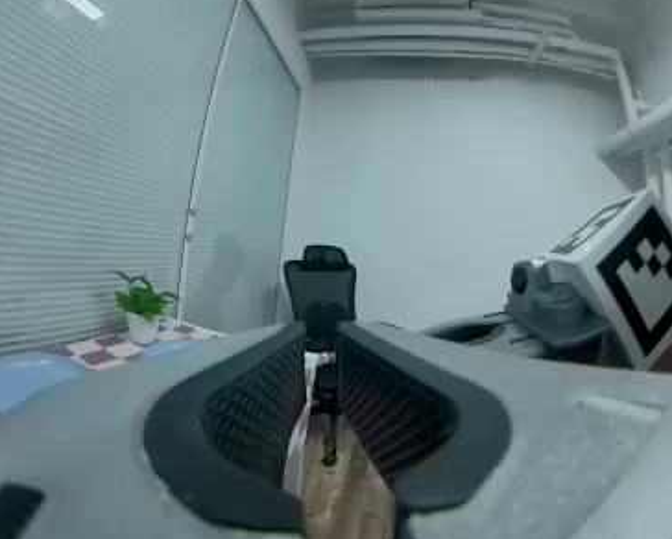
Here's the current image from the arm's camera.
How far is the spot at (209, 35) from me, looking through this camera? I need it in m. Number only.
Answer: 0.88
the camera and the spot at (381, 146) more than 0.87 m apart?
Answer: yes
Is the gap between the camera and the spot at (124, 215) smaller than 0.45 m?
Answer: no
